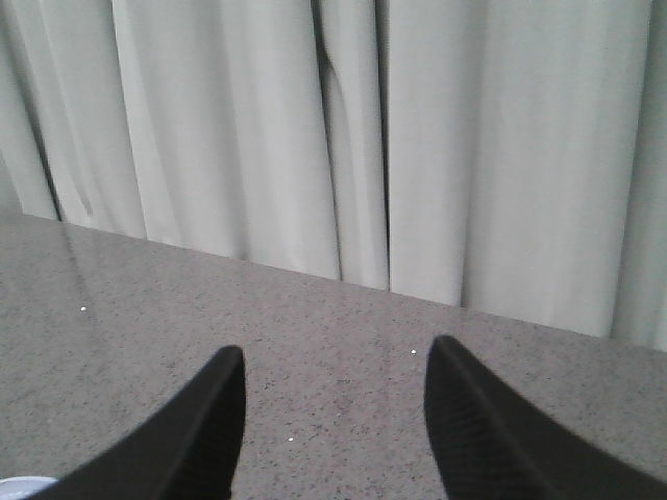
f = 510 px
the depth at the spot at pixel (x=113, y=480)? 66 millimeters
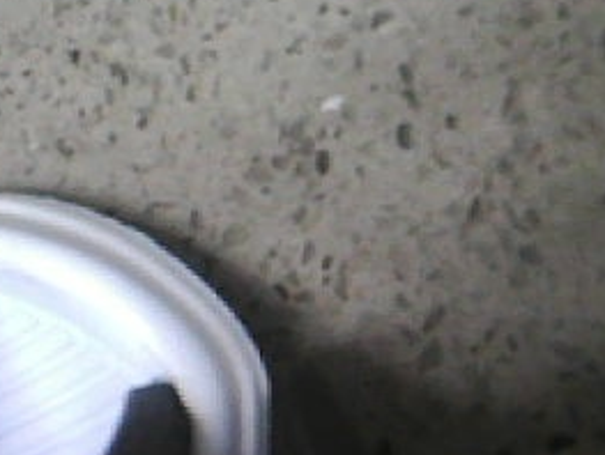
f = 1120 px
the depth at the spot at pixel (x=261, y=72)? 142 millimeters
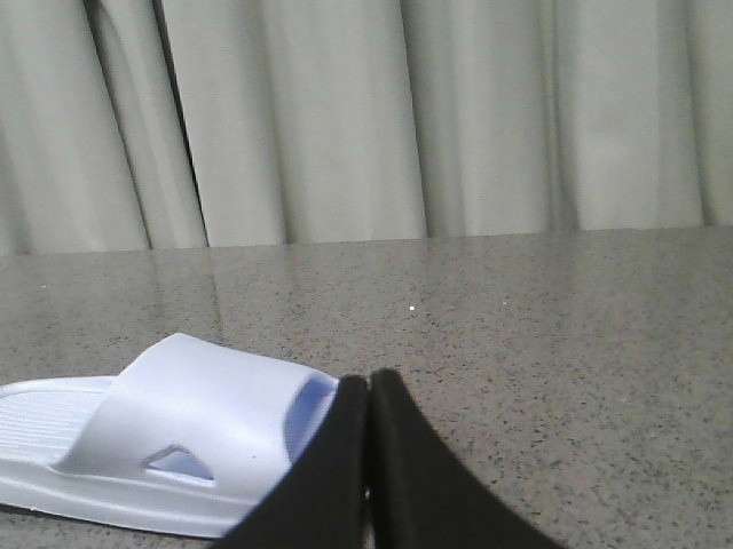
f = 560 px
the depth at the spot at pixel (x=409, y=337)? 402 millimeters
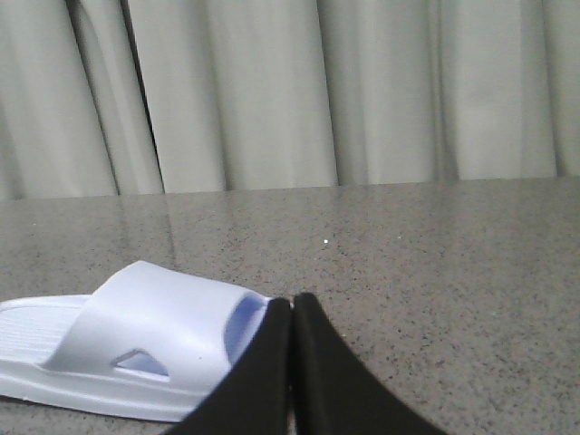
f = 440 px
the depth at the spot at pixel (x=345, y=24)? 590 millimeters
